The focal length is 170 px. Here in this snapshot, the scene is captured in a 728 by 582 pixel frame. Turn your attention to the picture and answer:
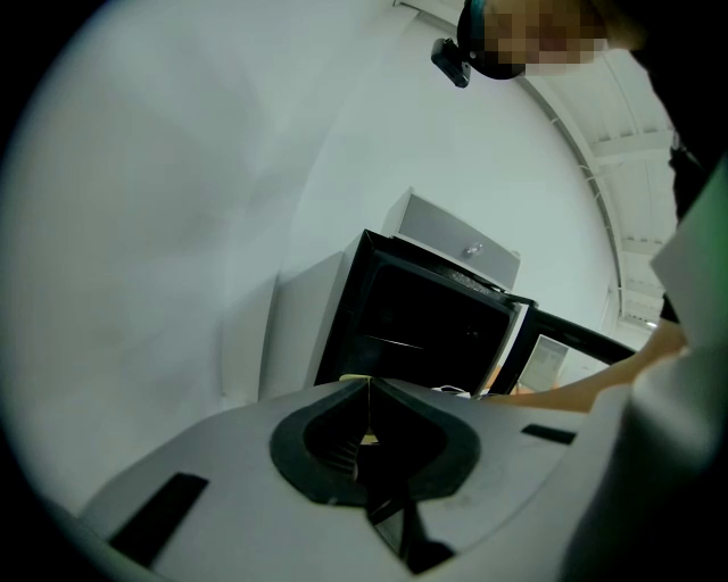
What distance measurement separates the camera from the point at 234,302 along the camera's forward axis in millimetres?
448

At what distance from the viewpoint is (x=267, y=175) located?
1.305ft

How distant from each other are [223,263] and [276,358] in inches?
14.29

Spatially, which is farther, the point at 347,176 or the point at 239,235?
the point at 347,176

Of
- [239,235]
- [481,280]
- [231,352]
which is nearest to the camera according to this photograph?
[481,280]

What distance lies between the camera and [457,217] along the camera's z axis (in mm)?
221

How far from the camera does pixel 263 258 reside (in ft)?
1.456

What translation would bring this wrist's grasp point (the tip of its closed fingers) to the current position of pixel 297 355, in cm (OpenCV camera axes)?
(-24.6, 17.2, 45.0)

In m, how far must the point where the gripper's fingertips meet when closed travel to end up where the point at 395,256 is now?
0.155

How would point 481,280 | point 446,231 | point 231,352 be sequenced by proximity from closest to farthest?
point 446,231 → point 481,280 → point 231,352

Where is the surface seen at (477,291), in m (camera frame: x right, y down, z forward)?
(0.194, 0.000, 0.266)

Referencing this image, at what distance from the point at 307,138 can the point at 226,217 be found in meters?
0.332

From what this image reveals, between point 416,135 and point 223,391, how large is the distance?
3.938 feet

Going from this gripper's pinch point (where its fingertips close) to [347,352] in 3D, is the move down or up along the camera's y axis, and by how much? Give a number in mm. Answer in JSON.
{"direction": "down", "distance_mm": 34}

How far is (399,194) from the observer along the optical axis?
52.0cm

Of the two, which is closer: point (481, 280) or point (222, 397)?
point (481, 280)

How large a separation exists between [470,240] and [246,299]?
1.871ft

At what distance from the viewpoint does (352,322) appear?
22.5 cm

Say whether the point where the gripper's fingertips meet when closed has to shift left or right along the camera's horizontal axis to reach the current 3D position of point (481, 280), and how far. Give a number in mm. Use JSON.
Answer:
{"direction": "right", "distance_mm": 186}

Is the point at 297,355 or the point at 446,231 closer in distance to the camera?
the point at 446,231

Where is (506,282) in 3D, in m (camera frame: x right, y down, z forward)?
(0.249, -0.016, 0.251)

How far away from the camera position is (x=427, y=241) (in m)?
0.220

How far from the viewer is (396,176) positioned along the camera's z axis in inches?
19.92

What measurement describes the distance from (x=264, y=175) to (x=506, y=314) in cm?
70.3

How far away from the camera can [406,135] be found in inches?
18.89

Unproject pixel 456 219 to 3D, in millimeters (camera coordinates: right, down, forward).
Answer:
(132, -104, 220)

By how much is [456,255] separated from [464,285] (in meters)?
0.060
